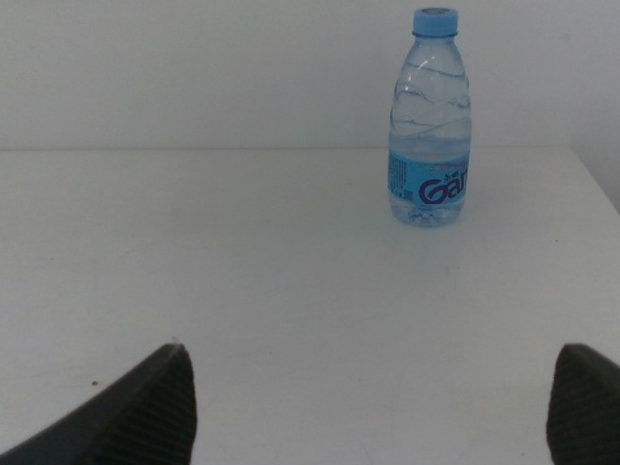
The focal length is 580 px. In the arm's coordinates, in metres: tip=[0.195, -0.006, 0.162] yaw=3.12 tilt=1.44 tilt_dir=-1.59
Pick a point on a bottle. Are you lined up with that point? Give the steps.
Bottle: at (429, 134)
Spot straight below the gripper: below the image
Error right in the image ≈ 0.057 m
Error up in the image ≈ 0.335 m
Image right, in the arm's axes = (cos(yaw), sin(yaw)) = (cos(3.12), sin(3.12)) = (-1.000, 0.022)
Image up, in the arm's axes = (-sin(yaw), cos(yaw)) = (-0.022, -1.000)
Move = error right · image right + error up · image up = 0.057 · (-1.000, 0.022) + 0.335 · (-0.022, -1.000) = (-0.064, -0.334) m
New position = tip + move = (0.195, -0.006) + (-0.064, -0.334) = (0.131, -0.340) m
Distance to move = √((-0.064)² + (-0.334)²) = 0.340 m
Lined up (within 0.02 m)? 0.340 ≥ 0.02, so no
